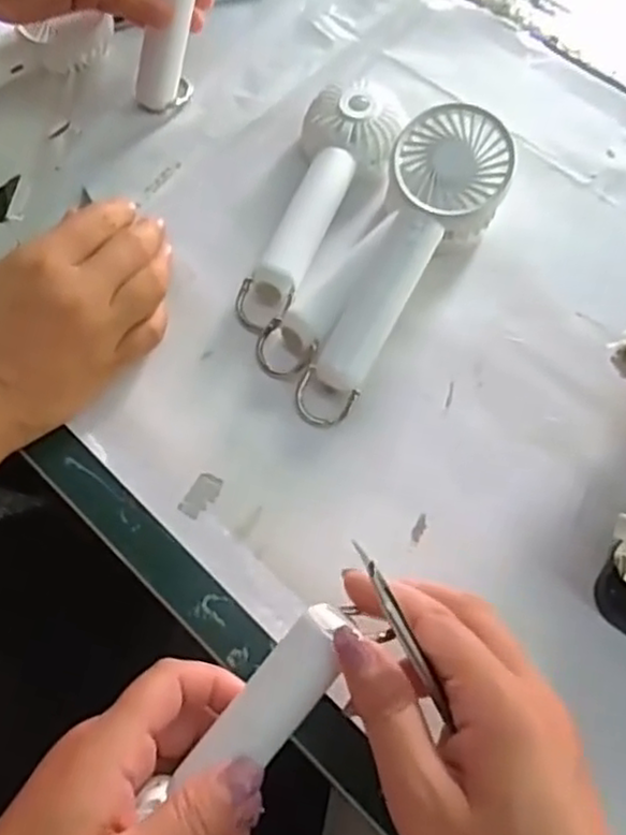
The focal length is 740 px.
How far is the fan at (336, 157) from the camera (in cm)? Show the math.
Endpoints: (364, 82), (258, 331)
Actual size ≈ 14.7 cm
Size in the image = sqrt((364 - 258)^2 + (331 - 82)^2) = 271 px
Depth = focal length * actual size / size in the image = 740 * 14.7 / 271 = 40.1 cm
